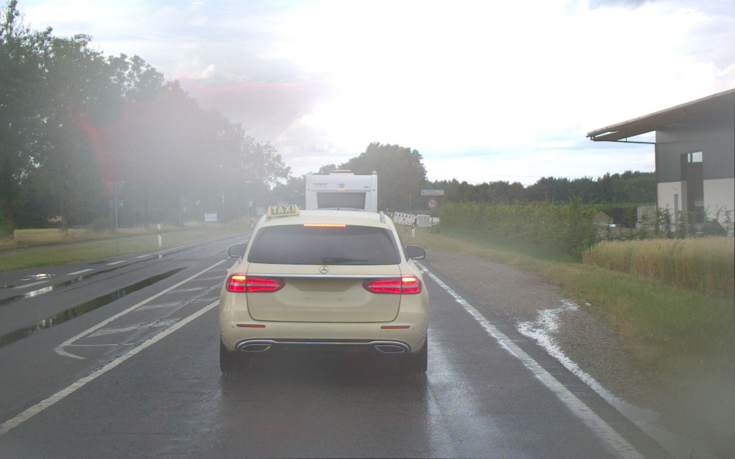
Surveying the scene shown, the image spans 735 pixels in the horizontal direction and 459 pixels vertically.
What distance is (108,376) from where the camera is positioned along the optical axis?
11.7m

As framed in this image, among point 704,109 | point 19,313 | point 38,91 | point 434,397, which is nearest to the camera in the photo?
point 434,397

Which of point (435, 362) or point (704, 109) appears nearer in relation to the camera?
point (435, 362)

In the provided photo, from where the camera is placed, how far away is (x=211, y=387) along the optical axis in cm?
1061

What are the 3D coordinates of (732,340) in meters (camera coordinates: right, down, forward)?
(3.76, 1.18, 13.40)

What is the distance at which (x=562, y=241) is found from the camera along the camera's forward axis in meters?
48.1

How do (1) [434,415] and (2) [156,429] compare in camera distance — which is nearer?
(2) [156,429]

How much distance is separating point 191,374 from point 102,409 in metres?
1.93

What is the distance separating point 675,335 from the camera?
45.8 feet

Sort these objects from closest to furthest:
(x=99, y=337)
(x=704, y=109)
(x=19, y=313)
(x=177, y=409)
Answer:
1. (x=177, y=409)
2. (x=99, y=337)
3. (x=19, y=313)
4. (x=704, y=109)

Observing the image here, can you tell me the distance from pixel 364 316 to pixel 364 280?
0.29m

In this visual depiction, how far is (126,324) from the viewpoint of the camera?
1705cm

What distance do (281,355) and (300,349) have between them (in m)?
0.16

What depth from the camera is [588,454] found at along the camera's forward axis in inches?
319

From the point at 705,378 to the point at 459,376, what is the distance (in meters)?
2.24

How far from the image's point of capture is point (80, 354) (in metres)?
13.5

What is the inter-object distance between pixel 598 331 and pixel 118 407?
780cm

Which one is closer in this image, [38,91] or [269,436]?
[269,436]

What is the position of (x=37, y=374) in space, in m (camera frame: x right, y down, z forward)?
(-2.95, 1.34, 11.82)

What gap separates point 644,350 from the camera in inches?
526

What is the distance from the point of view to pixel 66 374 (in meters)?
12.0

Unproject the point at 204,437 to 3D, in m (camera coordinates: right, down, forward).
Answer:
(-1.05, 1.38, 8.58)

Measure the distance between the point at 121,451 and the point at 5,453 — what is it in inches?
27.3
